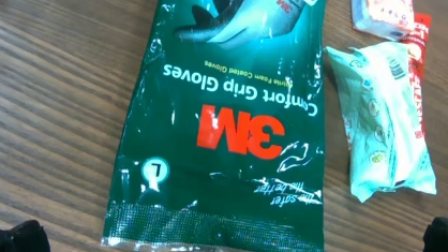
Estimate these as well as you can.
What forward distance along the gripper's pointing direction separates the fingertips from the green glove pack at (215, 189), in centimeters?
10.3 centimeters in the pointing direction.

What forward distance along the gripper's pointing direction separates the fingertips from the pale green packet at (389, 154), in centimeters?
13.7 centimeters in the pointing direction.

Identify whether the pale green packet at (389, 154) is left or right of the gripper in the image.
Right, as far as I can tell.

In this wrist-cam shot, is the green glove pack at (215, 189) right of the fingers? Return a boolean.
false

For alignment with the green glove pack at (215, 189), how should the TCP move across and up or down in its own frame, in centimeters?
In the gripper's frame, pointing the fingers straight at the green glove pack at (215, 189) calls for a shift of 1.7 centimeters left and 6.3 centimeters down.

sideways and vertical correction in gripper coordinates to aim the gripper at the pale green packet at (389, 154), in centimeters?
The gripper should go 10.3 centimeters right and 5.9 centimeters down.

